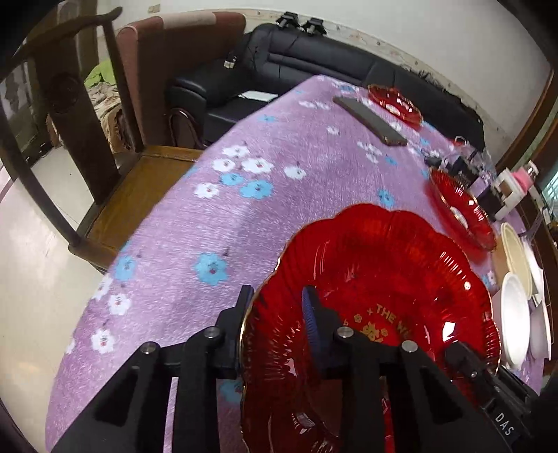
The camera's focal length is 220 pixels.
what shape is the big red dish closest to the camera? round, shallow bowl
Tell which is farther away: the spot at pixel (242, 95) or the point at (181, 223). The spot at pixel (242, 95)
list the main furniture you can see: table, wooden chair, black sofa
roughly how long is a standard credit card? about 8.6 cm
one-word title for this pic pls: Tableware
